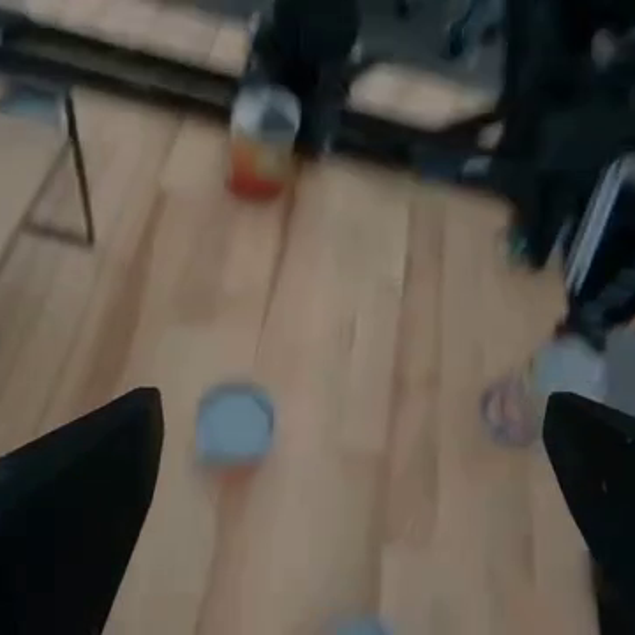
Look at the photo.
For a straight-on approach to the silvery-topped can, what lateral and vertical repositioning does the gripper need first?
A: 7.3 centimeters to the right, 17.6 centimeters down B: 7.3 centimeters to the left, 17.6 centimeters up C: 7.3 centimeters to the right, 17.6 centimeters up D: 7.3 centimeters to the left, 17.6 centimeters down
D
